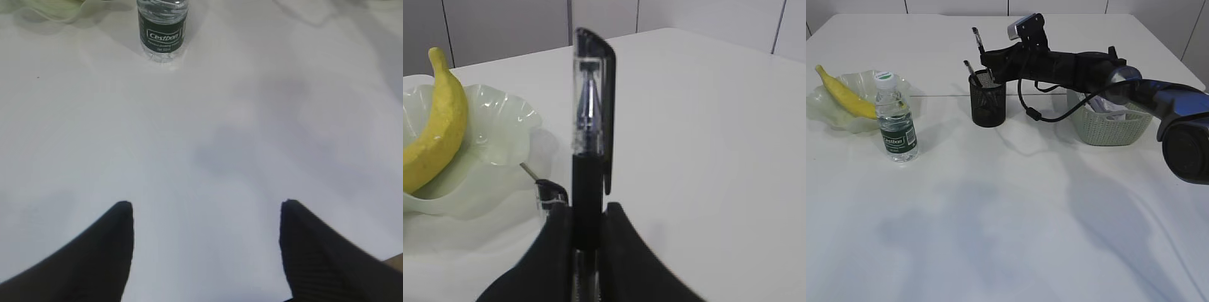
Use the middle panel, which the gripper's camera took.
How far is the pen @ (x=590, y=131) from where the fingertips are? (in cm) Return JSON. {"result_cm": 3.0}
